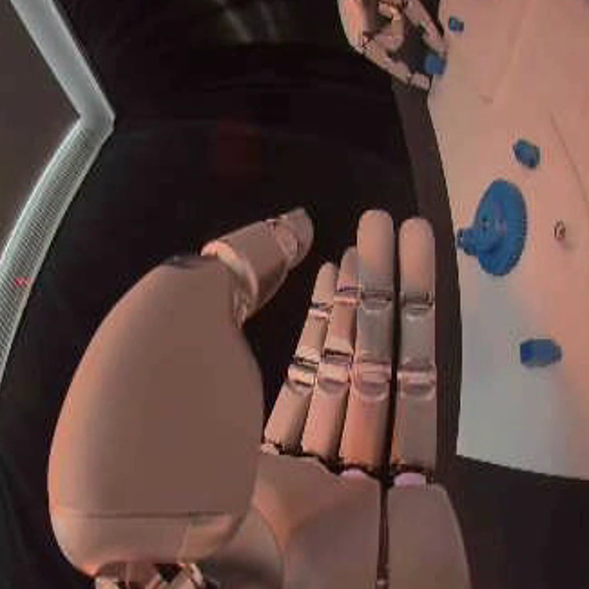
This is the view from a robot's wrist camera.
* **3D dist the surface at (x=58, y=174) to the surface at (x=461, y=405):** 232.4 centimeters
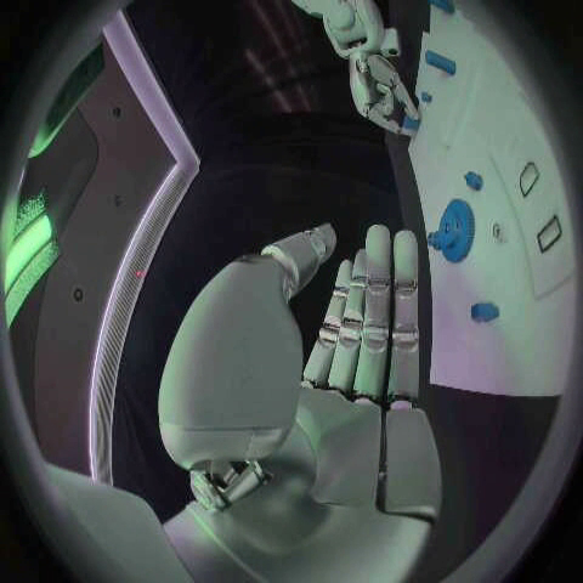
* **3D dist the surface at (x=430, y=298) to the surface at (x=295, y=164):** 97.7 centimeters
